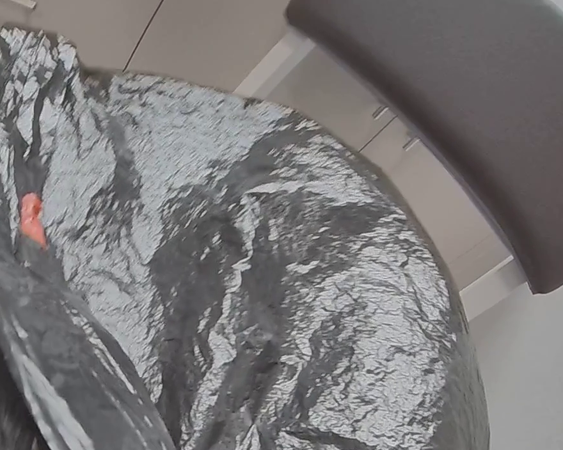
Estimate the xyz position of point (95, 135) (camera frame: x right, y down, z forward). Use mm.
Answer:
(-105, -58, 178)

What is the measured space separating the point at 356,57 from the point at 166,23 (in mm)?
259

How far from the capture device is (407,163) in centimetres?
59.5

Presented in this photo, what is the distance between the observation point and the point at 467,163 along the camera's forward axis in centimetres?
30.1

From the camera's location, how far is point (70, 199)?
0.136m

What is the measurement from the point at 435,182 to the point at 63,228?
62.7cm

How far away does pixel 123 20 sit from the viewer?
0.408 metres

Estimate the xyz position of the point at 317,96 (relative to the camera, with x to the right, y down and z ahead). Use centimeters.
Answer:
(5.8, -19.2, 51.6)

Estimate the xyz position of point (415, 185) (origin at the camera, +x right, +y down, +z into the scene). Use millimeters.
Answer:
(242, -76, 621)

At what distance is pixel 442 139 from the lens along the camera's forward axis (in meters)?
0.315

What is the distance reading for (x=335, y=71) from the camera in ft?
1.628

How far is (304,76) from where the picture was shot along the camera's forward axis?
1.636 ft

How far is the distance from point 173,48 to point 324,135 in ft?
1.033

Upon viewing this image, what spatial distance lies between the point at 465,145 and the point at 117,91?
0.945 feet

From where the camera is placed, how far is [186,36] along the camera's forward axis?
1.443 ft

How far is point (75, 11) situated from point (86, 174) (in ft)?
1.317

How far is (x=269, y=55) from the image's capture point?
0.399 m
